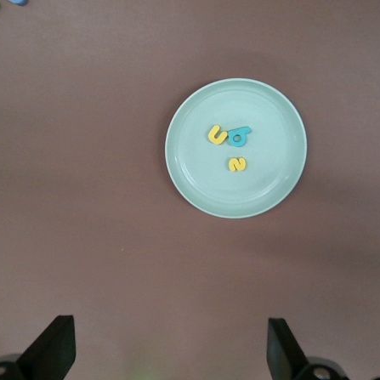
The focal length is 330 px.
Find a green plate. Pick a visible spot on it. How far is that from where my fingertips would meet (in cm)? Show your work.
Where the fingertips would meet: at (174, 325), depth ≈ 16.4 cm
Green plate: at (270, 182), depth ≈ 49.2 cm
Forward = object depth - fingertip depth = 49.2 - 16.4 = 32.8 cm
Right of the fingertips ≈ 12.2 cm
Down from the fingertips ≈ -9.4 cm
Total distance = √(forward² + right² + down²) = √(32.8² + 12.2² + (-9.4)²) = 36.2 cm
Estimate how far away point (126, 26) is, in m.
0.441
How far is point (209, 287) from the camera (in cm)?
57.0
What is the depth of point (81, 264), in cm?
57.4
